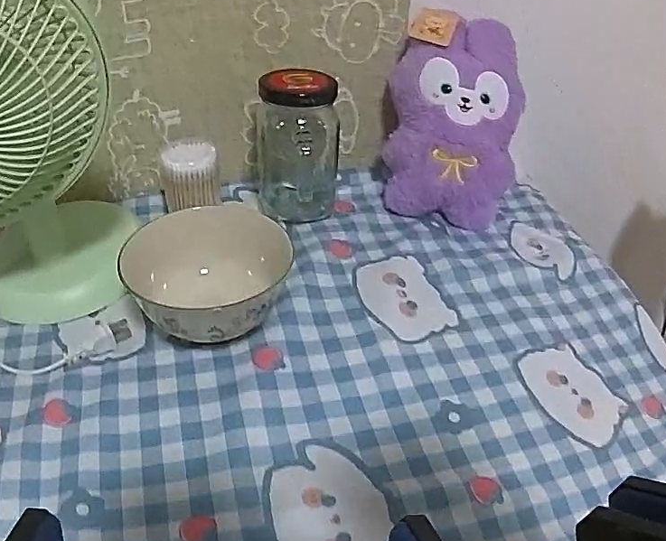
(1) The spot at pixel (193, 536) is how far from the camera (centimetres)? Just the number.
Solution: 29.5
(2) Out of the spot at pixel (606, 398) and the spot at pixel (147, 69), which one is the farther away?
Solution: spot at pixel (147, 69)
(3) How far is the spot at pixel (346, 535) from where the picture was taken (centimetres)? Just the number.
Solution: 30.7
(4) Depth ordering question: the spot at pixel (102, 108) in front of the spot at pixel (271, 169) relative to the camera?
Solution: yes
